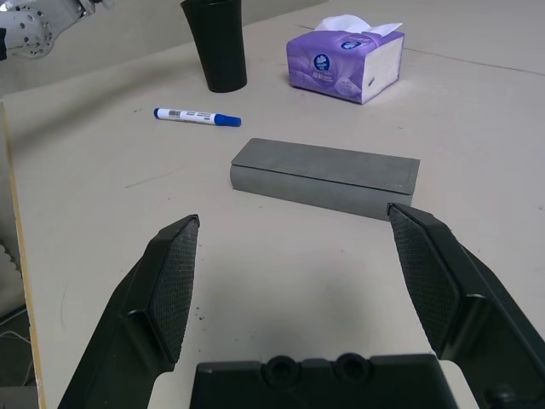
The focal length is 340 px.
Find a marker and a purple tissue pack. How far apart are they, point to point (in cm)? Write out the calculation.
Marker: pixel (218, 119), depth ≈ 40.8 cm
Purple tissue pack: pixel (347, 66), depth ≈ 39.3 cm
Difference across the image ≈ 16.5 cm
Depth difference = 40.8 - 39.3 = 1.5 cm
Straight-line distance = sqrt(difference across the image^2 + depth difference^2) = sqrt(16.5^2 + 1.5^2) = 16.6 cm
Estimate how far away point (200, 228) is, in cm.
28.0
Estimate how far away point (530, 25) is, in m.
0.54
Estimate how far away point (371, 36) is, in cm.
39.2
